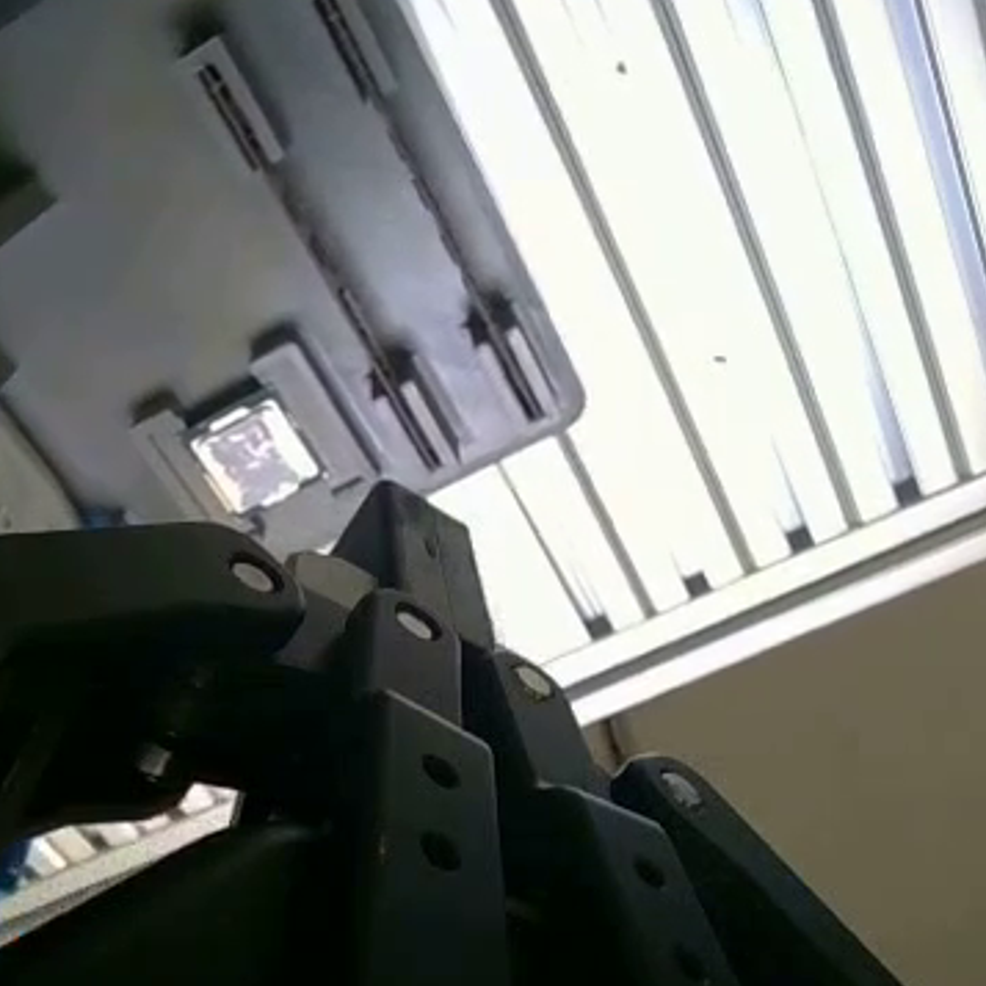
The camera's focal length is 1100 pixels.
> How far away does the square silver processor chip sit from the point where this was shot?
Roughly 360 millimetres
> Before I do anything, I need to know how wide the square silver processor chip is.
Roughly 35 millimetres
